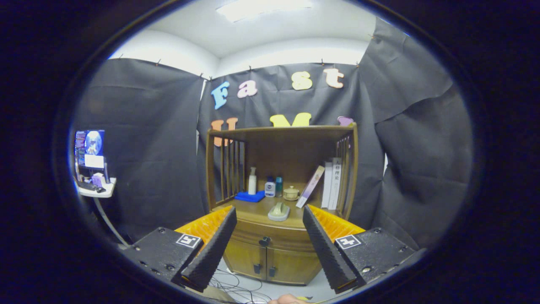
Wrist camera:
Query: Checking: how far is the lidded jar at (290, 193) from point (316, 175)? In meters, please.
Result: 0.201
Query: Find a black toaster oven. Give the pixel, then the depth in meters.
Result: Not in view
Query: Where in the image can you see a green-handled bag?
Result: Not in frame
